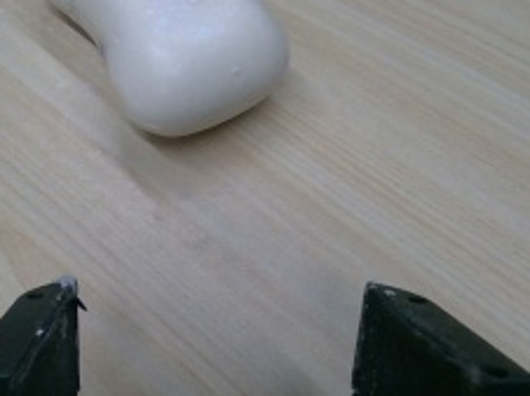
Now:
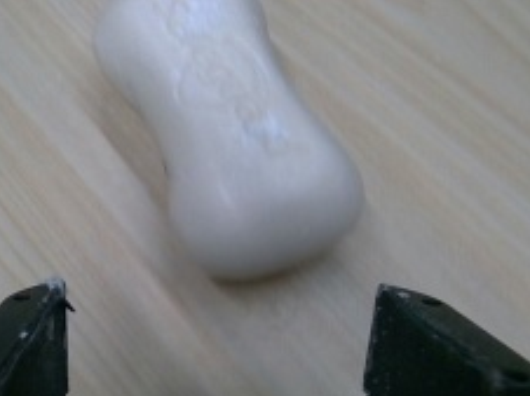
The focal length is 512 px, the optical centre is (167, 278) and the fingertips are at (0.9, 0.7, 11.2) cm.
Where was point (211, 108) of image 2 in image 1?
out of view
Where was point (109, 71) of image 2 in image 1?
out of view
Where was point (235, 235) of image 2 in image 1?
[172, 85]
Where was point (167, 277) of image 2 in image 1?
[118, 155]
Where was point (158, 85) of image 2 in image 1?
out of view
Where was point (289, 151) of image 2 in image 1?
out of view
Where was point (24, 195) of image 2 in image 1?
out of view
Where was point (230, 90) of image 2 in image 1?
out of view
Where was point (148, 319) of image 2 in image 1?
[103, 192]
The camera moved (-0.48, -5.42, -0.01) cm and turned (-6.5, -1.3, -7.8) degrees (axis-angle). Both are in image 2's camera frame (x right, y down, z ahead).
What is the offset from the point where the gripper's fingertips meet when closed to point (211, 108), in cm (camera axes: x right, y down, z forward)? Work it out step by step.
Match in image 1: out of view, so can't triangulate
Estimated depth ~ 12.8 cm
Right of the camera = (x - centre x) * depth / focal length = (211 - 167) * 12.8 / 512 = 1.1 cm
Down from the camera = (y - centre y) * depth / focal length = (108 - 278) * 12.8 / 512 = -4.2 cm
From the fingertips = (right, down, depth) - fingertips = (1.1, -4.2, 12.8) - (0.9, 0.7, 11.2) = (0.2, -4.9, 1.6) cm
Between the fingers? no
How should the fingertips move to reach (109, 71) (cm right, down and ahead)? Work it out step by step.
Match in image 1: out of view, so can't triangulate
Estimated depth ~ 14.6 cm
Right of the camera = (x - centre x) * depth / focal length = (109 - 167) * 14.6 / 512 = -1.7 cm
Down from the camera = (y - centre y) * depth / focal length = (71 - 278) * 14.6 / 512 = -5.9 cm
From the fingertips = (right, down, depth) - fingertips = (-1.7, -5.9, 14.6) - (0.9, 0.7, 11.2) = (-2.6, -6.6, 3.4) cm
Between the fingers? no
